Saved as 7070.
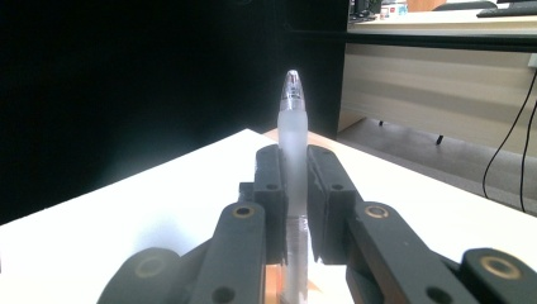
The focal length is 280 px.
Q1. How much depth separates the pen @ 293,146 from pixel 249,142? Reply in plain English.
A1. 0.384 m, approximately.

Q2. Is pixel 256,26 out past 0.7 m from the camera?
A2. Yes

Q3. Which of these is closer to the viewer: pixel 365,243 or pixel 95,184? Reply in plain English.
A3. The closer one is pixel 365,243.

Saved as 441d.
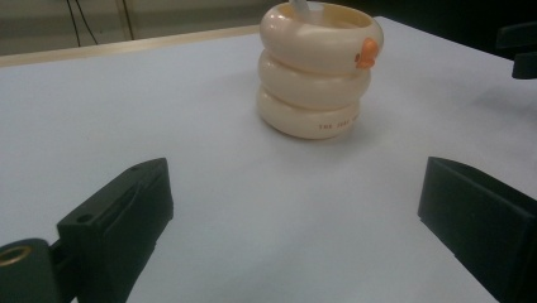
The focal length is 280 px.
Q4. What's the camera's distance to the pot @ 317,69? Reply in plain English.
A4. It's about 0.208 m away.

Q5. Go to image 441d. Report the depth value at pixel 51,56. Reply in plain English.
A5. Its depth is about 0.384 m.

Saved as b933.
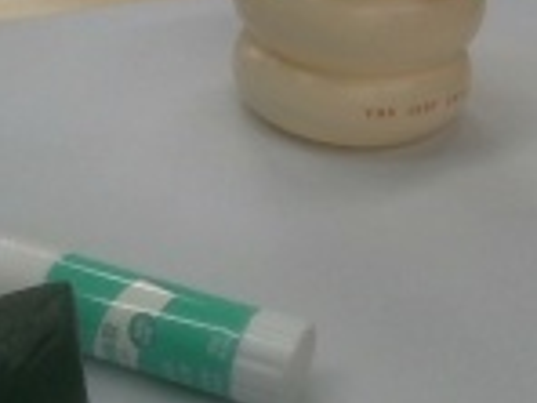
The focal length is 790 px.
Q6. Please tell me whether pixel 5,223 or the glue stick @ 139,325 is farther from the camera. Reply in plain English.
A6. My answer is pixel 5,223.

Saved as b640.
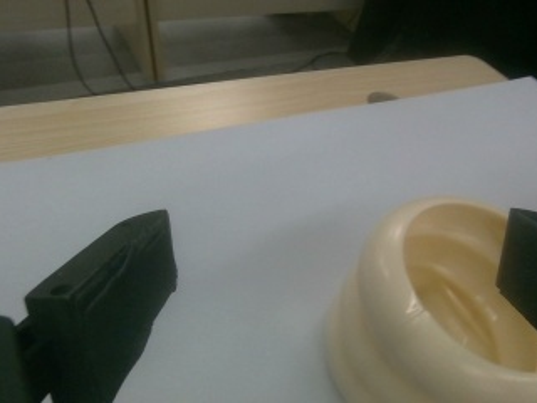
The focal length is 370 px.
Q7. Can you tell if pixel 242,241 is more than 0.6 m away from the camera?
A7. No

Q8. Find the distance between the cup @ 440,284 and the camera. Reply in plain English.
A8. Around 0.216 m.

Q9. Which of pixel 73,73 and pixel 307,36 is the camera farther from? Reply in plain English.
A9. Pixel 307,36 is the farther one.

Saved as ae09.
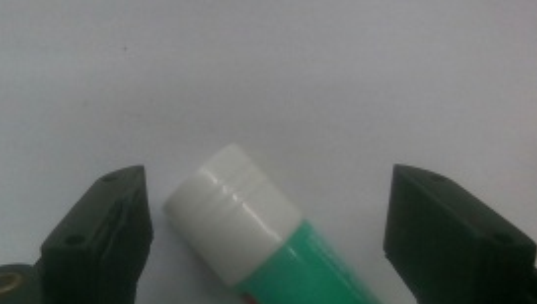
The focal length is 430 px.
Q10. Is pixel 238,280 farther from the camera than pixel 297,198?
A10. No

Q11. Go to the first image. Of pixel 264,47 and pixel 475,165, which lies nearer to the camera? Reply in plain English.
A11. Pretty sure it's pixel 264,47.

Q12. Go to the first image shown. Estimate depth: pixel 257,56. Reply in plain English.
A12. Estimated at 1.198 m.

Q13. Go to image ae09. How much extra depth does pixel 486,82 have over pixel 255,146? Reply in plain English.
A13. Just about 0.024 m.

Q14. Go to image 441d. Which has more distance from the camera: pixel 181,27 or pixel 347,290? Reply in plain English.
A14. I'd go with pixel 181,27.

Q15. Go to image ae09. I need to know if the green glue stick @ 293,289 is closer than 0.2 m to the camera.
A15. Yes

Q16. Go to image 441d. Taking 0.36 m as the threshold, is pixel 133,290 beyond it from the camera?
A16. No

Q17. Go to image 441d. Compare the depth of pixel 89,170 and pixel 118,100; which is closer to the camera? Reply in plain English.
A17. The closer one is pixel 89,170.

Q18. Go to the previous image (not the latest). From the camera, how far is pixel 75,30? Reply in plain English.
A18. I'd estimate 1.607 m.

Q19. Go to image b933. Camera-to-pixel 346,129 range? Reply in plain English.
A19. Approximately 0.313 m.

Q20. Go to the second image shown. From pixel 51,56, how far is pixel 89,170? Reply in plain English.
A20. Approximately 0.288 m.

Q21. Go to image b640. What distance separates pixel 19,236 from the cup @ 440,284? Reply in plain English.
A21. Somewhere around 0.266 m.

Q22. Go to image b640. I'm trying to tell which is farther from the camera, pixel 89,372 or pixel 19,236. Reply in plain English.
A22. Pixel 19,236, I'd say.

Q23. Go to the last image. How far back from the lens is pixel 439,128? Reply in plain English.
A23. It's 0.143 m away.

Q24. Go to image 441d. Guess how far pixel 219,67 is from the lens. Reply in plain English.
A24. Roughly 0.353 m.

